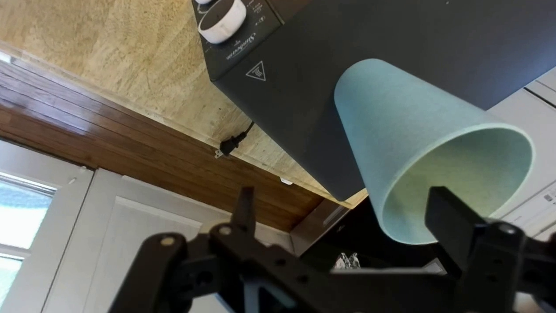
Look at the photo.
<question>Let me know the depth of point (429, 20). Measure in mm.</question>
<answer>It's about 247 mm away.</answer>
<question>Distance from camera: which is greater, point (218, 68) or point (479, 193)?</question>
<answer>Point (218, 68) is further away.</answer>
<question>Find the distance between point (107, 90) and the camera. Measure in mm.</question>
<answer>Around 448 mm.</answer>
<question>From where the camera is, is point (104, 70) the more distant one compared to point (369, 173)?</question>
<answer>Yes.</answer>
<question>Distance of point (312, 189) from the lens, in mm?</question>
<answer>About 644 mm.</answer>
